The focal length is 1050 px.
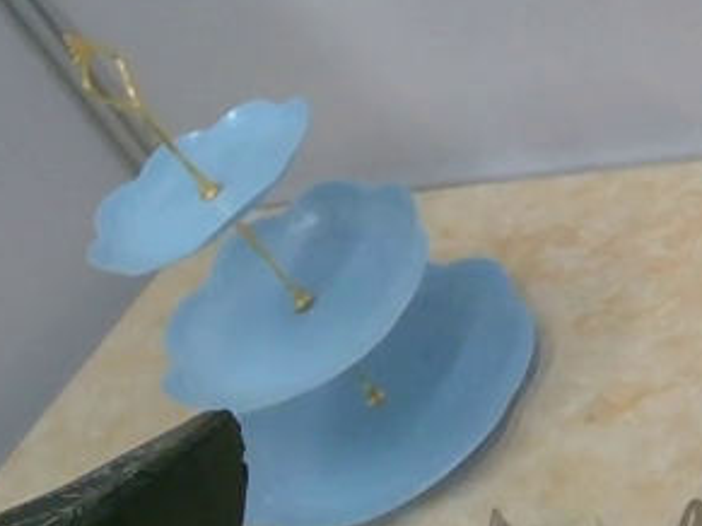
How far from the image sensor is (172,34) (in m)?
1.04

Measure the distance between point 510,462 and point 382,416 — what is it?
0.383ft

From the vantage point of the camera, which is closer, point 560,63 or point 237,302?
point 237,302

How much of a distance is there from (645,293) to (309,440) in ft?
0.85

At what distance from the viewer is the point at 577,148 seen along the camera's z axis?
0.90m

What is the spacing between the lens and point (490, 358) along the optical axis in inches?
28.38

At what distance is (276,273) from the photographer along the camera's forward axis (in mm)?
747

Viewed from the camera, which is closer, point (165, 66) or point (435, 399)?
point (435, 399)

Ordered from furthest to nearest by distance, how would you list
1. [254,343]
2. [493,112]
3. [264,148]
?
1. [493,112]
2. [254,343]
3. [264,148]

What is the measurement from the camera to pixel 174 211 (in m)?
0.66

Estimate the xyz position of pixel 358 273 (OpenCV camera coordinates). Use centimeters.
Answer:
(0.7, 0.7, 70.3)

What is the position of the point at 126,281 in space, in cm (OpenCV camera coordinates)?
(-22.4, 1.9, 115.7)

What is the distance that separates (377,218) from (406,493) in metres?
0.18

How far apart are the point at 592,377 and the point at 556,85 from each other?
29.5 cm

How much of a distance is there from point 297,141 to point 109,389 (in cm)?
43.3

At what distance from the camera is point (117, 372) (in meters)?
0.99

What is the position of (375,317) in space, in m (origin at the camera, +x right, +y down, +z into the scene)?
(0.017, 0.034, 0.660)

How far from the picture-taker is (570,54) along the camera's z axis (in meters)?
0.84

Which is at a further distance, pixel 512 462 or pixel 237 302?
pixel 237 302

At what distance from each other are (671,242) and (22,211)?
63.4 cm

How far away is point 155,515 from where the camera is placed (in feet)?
0.40

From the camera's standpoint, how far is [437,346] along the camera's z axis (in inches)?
30.19

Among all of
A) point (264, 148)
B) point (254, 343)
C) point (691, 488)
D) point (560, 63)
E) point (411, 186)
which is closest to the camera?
point (691, 488)
